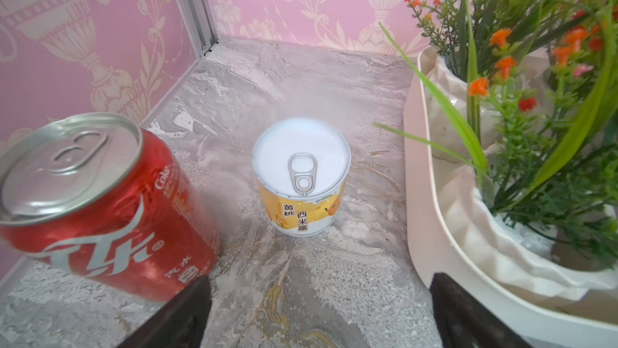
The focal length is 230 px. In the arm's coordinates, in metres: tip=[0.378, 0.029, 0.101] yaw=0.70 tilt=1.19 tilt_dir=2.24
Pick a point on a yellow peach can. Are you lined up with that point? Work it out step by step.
Yellow peach can: at (302, 175)
Spot straight below the gripper: (313, 320)
Gap right in the image ≈ -0.013 m
Gap up in the image ≈ 0.073 m
Image right, in the arm's axes = (cos(yaw), sin(yaw)) = (cos(0.70), sin(0.70)) = (0.765, 0.644)
Image up, in the arm's axes = (-sin(yaw), cos(yaw)) = (-0.644, 0.765)
Move = gap right × image right + gap up × image up = -0.013 × (0.765, 0.644) + 0.073 × (-0.644, 0.765) = (-0.057, 0.047) m
Goal = tip + move = (0.378, 0.029) + (-0.057, 0.047) = (0.321, 0.076) m
Distance to move = √((-0.057)² + 0.047²) = 0.074 m
Lined up (within 0.02 m)? 0.074 ≥ 0.02, so no
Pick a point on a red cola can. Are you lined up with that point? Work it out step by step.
Red cola can: at (99, 202)
Spot straight below the gripper: (313, 320)
Gap right in the image ≈ -0.088 m
Gap up in the image ≈ 0.021 m
Image right, in the arm's axes = (cos(yaw), sin(yaw)) = (cos(0.70), sin(0.70)) = (0.765, 0.644)
Image up, in the arm's axes = (-sin(yaw), cos(yaw)) = (-0.644, 0.765)
Move = gap right × image right + gap up × image up = -0.088 × (0.765, 0.644) + 0.021 × (-0.644, 0.765) = (-0.081, -0.041) m
Goal = tip + move = (0.378, 0.029) + (-0.081, -0.041) = (0.297, -0.012) m
Distance to move = √((-0.081)² + (-0.041)²) = 0.091 m
Lined up (within 0.02 m)? 0.091 ≥ 0.02, so no
